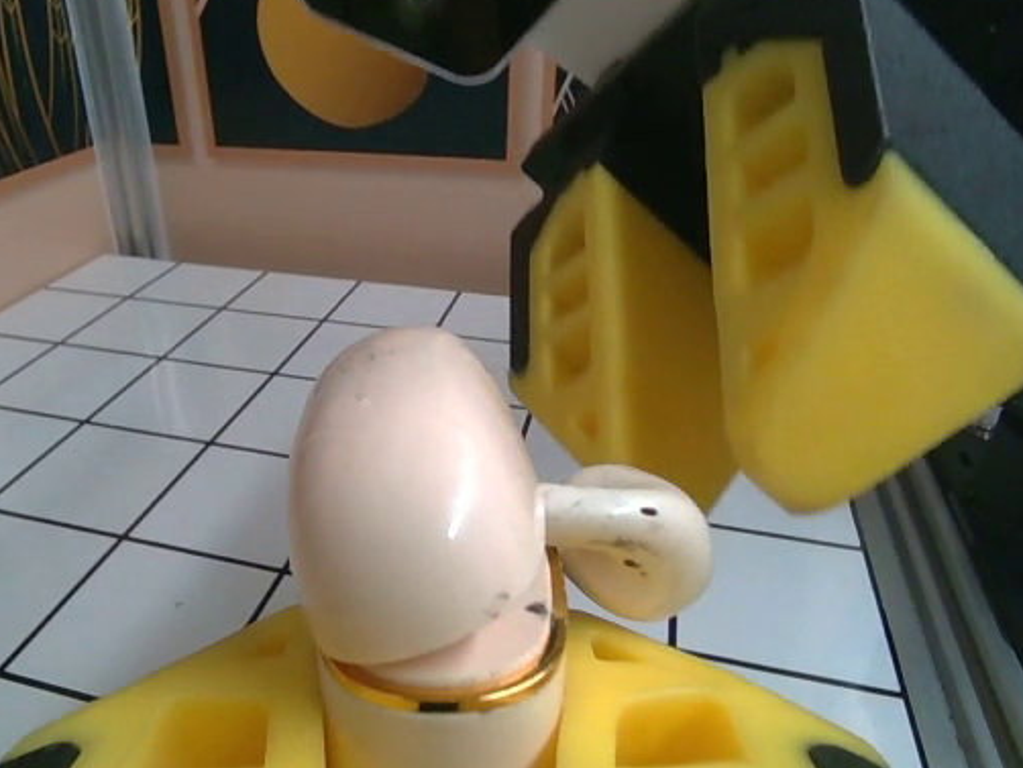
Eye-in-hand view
If the image is cropped to the columns between its left edge and the lid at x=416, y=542's center, is the cream-white earbud at x=630, y=534's center inside the crop? No.
In this photo, which edge of the cream-white earbud at x=630, y=534 faces toward the lid: left or right? Left.
